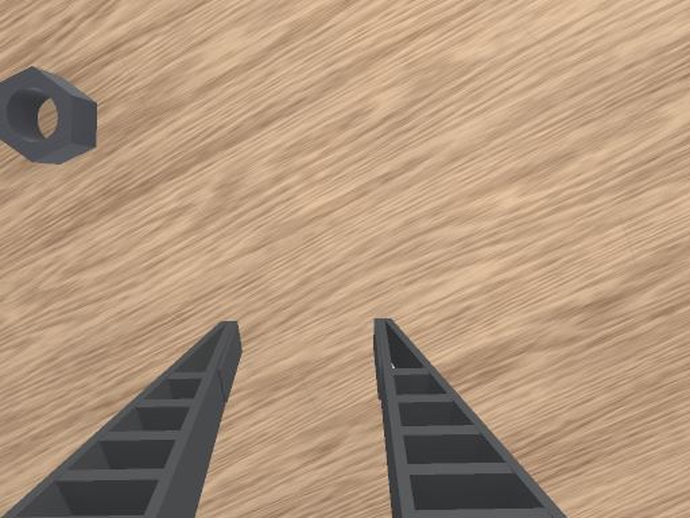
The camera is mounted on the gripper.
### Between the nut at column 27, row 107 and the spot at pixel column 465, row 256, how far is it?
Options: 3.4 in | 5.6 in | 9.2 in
9.2 in

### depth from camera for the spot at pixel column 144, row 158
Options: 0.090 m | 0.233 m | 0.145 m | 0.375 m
0.233 m

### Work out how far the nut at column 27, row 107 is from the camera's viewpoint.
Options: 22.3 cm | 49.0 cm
22.3 cm

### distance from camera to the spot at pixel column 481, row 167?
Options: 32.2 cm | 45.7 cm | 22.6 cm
22.6 cm

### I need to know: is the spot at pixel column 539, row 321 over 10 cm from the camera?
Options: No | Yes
Yes

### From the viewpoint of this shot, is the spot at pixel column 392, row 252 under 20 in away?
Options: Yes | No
Yes

